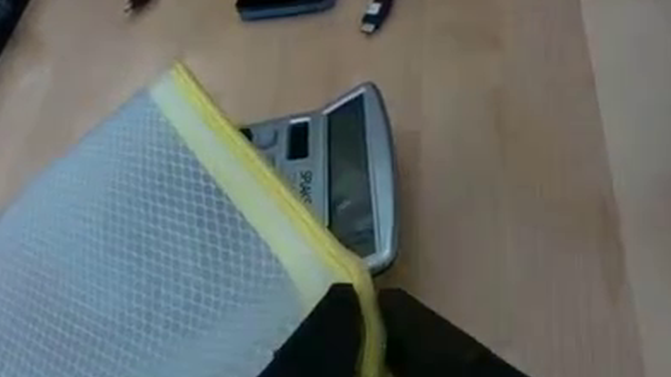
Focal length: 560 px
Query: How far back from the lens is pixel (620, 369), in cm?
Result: 21.6 cm.
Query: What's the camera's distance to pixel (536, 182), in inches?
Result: 10.6 in.
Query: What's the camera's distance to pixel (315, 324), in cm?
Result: 8.2 cm.
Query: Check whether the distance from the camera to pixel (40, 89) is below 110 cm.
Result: Yes.
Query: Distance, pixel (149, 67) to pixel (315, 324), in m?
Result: 0.378 m.
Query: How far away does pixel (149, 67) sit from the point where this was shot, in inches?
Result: 16.4 in.
